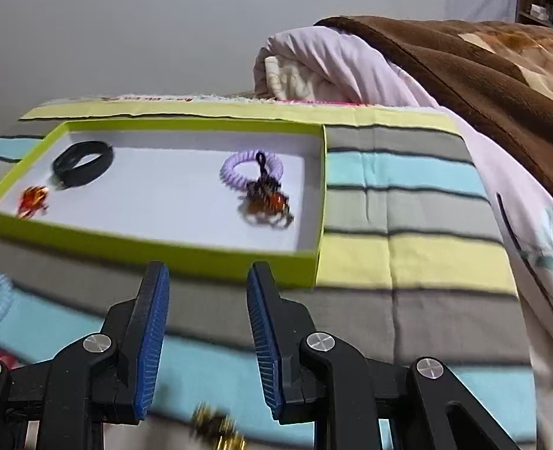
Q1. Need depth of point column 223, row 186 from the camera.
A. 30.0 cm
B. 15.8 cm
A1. A

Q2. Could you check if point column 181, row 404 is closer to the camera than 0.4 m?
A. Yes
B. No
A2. A

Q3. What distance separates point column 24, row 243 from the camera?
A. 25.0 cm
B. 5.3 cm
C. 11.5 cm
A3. A

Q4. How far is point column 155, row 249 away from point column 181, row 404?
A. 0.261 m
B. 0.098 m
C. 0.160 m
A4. B

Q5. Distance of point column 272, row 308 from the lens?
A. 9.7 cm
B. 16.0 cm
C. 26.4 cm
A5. A

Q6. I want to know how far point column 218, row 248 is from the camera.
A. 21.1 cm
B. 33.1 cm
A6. A

